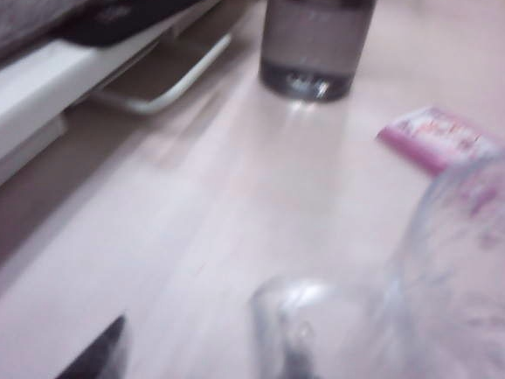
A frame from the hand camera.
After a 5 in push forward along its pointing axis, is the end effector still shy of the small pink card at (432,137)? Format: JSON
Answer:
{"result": true}
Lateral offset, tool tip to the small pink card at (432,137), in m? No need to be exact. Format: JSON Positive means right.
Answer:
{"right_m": 0.13}
